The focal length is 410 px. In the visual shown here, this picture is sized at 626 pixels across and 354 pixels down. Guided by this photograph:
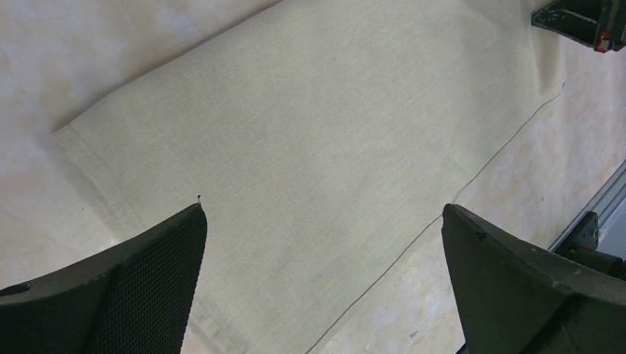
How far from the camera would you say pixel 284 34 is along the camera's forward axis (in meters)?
0.260

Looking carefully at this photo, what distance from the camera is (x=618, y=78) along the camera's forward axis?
0.599m

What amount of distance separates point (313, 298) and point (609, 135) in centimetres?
57.4

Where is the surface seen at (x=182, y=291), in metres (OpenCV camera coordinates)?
(-0.040, 0.035, 0.126)

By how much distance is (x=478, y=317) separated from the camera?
0.114 meters

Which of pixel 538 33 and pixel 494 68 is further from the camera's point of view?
pixel 538 33

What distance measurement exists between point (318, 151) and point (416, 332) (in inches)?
9.18

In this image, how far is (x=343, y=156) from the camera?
12.13 inches

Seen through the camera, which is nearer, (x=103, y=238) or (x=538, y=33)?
(x=103, y=238)

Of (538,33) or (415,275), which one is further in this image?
(538,33)

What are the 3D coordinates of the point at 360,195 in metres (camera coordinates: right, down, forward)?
(0.038, 0.015, 0.327)

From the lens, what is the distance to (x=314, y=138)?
29.0 cm

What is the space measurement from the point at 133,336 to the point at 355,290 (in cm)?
26.9

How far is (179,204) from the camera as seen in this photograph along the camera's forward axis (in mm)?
243

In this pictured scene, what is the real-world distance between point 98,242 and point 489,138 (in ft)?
1.210

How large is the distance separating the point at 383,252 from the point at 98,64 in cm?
25.9

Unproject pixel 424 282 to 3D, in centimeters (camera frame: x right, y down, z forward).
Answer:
(11.0, 10.4, 40.0)

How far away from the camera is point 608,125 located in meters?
0.607

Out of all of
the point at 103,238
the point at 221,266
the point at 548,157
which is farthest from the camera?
the point at 548,157

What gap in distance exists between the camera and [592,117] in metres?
0.565

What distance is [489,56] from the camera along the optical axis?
39.3 cm

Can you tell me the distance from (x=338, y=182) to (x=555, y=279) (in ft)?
0.765

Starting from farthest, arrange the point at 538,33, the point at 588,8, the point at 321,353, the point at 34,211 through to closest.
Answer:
1. the point at 538,33
2. the point at 588,8
3. the point at 321,353
4. the point at 34,211
